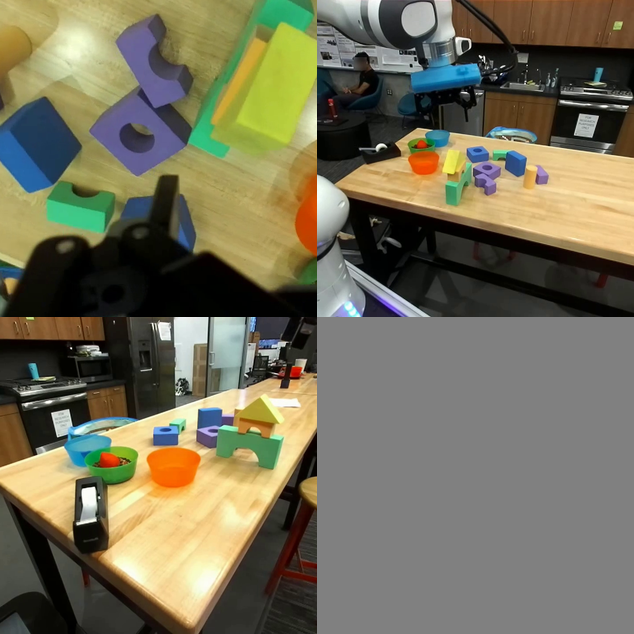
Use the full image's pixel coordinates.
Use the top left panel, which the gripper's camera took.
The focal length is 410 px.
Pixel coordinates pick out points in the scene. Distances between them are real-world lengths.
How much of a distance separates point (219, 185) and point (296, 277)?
19.1 cm

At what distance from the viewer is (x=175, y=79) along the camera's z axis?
1.265ft

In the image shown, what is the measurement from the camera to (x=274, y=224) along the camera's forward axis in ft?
1.673

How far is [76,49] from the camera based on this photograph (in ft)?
1.433

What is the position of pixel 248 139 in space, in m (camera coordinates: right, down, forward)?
(0.062, -0.013, 0.274)

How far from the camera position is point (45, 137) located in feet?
1.516

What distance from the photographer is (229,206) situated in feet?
1.679

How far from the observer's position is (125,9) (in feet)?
1.302

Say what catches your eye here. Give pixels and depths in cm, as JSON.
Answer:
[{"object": "orange arch", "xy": [239, 81], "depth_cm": 28.7}, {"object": "smaller green arch", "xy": [82, 212], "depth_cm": 52.6}, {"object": "yellow triangle", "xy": [285, 87], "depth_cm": 25.6}]

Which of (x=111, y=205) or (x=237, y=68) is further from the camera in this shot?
(x=111, y=205)

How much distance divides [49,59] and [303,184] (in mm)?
316

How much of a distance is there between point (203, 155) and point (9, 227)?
1.085 feet

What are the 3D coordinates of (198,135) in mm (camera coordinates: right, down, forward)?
(36, -21, 367)

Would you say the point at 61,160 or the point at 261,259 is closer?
the point at 61,160

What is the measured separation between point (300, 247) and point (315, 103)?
0.215 m

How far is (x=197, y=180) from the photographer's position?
0.499 metres

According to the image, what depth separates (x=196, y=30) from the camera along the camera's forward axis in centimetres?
38.9
